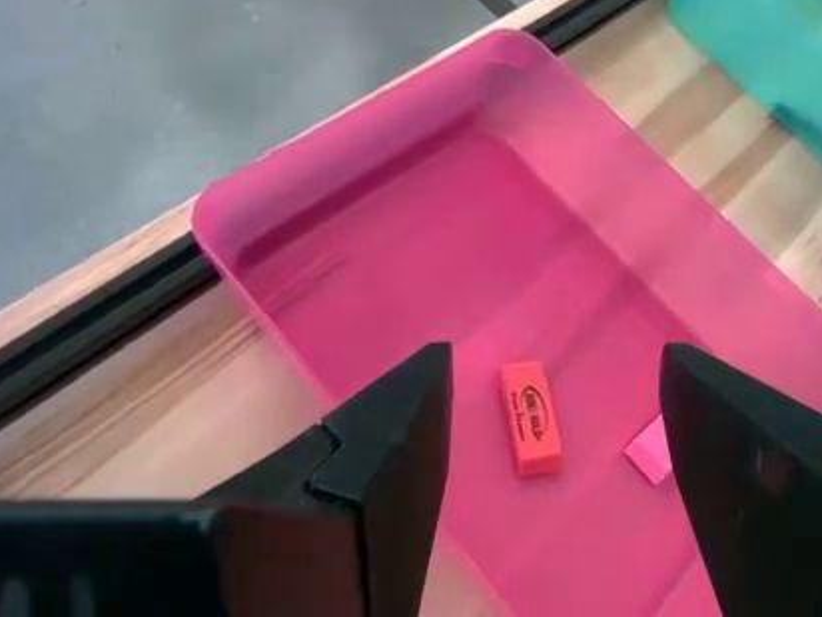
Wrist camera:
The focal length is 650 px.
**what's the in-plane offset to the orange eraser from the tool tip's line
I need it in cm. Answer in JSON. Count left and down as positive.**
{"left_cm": 0.0, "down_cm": 11.4}

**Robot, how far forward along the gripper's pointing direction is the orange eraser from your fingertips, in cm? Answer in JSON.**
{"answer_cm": 15.7}

